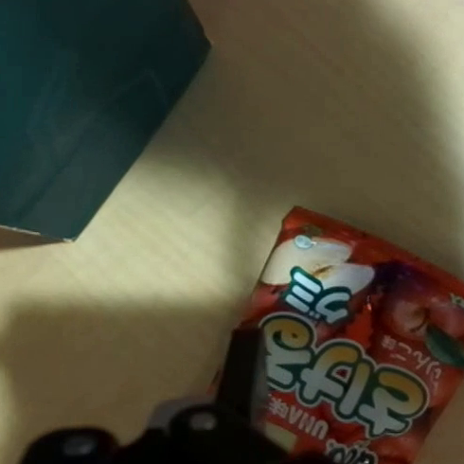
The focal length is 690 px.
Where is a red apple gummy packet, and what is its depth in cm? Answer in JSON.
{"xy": [373, 322], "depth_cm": 29.4}
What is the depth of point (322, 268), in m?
0.299
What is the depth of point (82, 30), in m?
0.220
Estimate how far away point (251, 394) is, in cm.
12.7
